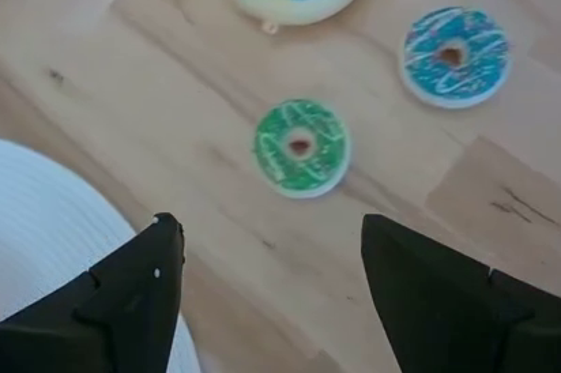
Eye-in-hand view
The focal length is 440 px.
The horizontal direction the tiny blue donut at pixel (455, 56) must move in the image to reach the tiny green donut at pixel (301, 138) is left.
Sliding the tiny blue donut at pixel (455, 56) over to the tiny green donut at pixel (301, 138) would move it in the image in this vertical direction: down.
